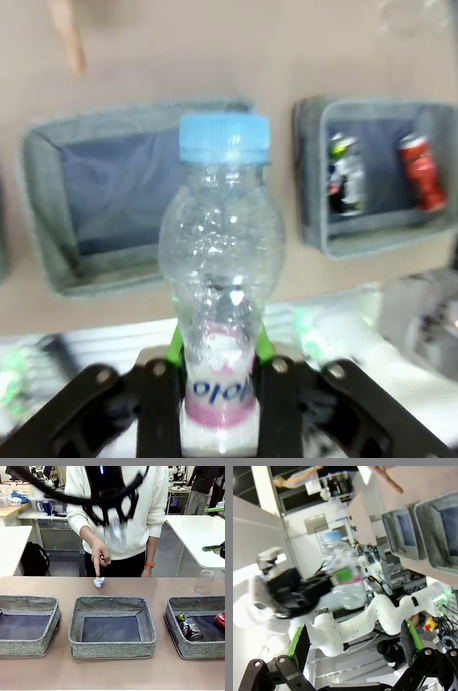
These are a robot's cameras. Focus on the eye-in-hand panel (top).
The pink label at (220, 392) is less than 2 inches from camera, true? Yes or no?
No

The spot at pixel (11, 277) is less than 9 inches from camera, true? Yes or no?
No

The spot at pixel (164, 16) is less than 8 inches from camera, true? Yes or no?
No

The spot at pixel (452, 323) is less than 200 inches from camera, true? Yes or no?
Yes

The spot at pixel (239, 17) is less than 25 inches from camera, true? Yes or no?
Yes

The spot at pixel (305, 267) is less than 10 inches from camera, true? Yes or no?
No

